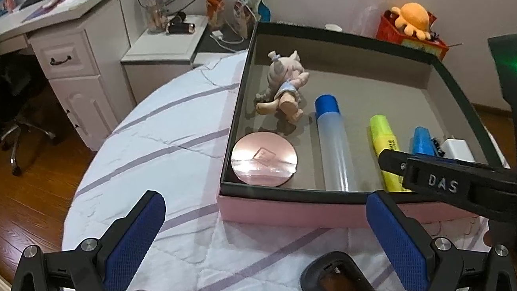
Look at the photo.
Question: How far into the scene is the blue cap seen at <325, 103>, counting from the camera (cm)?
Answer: 24.0 cm

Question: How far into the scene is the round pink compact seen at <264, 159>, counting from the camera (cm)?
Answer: 16.0 cm

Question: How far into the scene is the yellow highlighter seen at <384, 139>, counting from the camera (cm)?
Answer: 22.2 cm

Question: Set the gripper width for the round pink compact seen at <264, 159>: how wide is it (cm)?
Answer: 4.4 cm

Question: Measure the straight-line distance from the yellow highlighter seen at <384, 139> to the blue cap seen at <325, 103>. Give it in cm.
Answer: 7.1 cm

